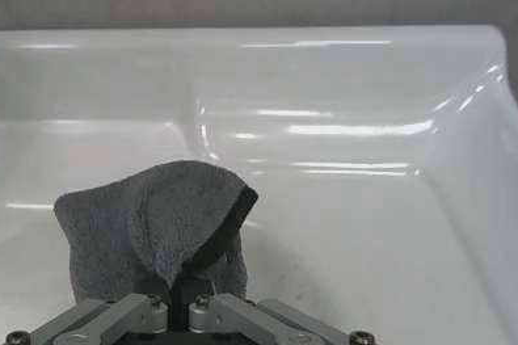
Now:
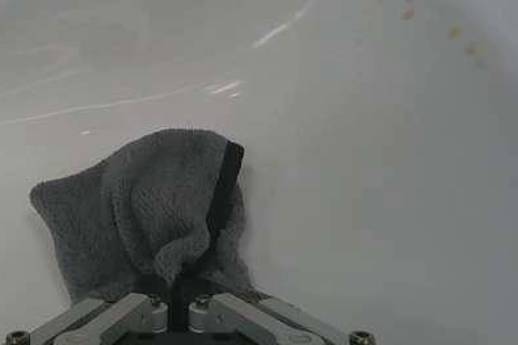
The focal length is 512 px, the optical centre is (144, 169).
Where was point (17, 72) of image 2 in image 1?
[29, 300]
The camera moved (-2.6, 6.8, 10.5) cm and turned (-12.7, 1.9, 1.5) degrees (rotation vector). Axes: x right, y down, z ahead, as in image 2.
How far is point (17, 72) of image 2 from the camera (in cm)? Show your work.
In image 1: (29, 300)
Lens distortion: small
Without the rotation = (29, 300) rotated by (12.7, -1.9, -1.5) degrees = (17, 187)
Shift in y = 187 - 72 = 115 px
Pixels from centre = 187 - 169 = 18 px
Depth = (focal length * move down - pixels from centre * move ahead) / shift = (512 * 6.8 - 18 * 10.5) / 115 = (3481.6 - 189) / 115 = 3292.6 / 115 = 28.6 cm
